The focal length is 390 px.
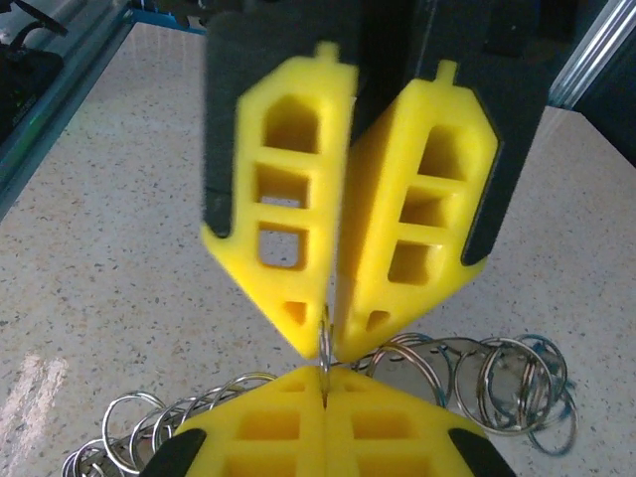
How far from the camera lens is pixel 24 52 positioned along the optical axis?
1.253 ft

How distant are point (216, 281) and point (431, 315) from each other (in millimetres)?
158

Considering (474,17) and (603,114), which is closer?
(474,17)

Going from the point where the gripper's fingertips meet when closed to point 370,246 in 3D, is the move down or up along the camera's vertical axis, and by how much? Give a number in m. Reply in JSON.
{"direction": "up", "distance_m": 0.034}

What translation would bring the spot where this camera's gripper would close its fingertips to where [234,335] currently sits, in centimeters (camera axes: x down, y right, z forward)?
(2.3, -5.5, 14.9)

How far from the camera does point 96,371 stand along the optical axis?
0.209 metres

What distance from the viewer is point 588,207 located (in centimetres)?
44.8

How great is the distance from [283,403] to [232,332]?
0.587ft

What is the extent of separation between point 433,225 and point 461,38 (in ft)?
0.113

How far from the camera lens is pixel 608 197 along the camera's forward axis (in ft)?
1.560

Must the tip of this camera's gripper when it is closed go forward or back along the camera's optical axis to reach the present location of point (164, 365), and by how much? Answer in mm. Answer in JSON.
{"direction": "forward", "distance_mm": 127}

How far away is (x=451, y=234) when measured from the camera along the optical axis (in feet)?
0.254

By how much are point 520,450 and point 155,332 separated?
0.760 feet

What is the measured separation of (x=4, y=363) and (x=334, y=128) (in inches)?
9.05

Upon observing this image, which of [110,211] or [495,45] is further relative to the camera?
[110,211]

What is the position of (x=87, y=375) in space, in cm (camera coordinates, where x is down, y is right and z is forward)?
(7.1, -12.4, 20.7)

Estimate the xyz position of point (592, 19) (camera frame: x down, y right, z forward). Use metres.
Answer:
(-0.358, 0.438, 0.618)

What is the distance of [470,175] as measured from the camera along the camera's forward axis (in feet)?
0.244

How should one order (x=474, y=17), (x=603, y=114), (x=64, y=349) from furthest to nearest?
1. (x=603, y=114)
2. (x=64, y=349)
3. (x=474, y=17)

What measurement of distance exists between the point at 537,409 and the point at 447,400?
0.062 metres

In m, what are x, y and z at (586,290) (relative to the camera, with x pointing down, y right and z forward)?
(0.043, 0.241, 0.347)

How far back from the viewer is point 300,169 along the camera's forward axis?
2.75 inches

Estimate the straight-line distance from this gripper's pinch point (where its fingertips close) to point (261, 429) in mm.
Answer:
24

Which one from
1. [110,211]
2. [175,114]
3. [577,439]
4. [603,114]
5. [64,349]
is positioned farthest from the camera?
[603,114]

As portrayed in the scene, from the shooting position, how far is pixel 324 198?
0.072 meters

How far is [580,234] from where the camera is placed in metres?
0.407

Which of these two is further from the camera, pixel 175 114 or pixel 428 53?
pixel 175 114
